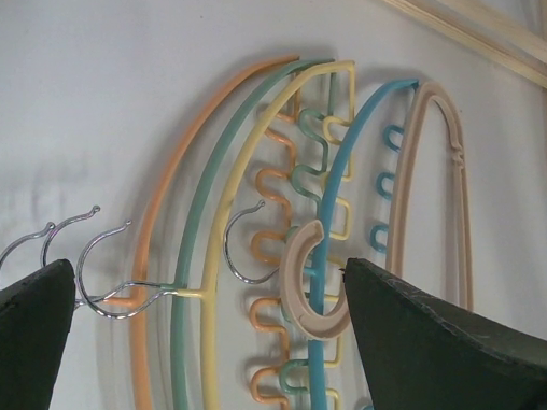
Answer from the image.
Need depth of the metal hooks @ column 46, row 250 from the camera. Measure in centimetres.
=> 25.5 centimetres
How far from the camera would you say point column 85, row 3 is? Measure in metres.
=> 0.301 metres
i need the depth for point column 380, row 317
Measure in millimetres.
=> 125 millimetres
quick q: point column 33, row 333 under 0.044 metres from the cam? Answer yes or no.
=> no
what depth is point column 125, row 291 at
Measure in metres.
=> 0.277 metres
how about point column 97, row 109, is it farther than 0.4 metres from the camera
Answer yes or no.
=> no
